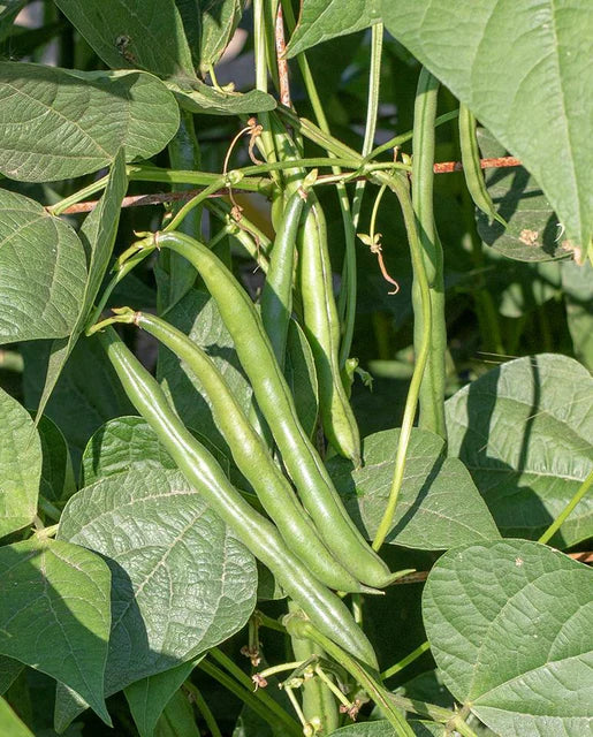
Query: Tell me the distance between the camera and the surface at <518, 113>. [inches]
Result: 15.4
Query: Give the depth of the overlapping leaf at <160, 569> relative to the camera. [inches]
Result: 19.5
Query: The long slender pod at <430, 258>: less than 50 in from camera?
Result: Yes.
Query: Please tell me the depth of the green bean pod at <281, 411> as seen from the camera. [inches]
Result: 19.5
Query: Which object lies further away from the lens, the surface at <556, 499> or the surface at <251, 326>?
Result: surface at <556, 499>
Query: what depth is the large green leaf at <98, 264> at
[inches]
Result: 18.9
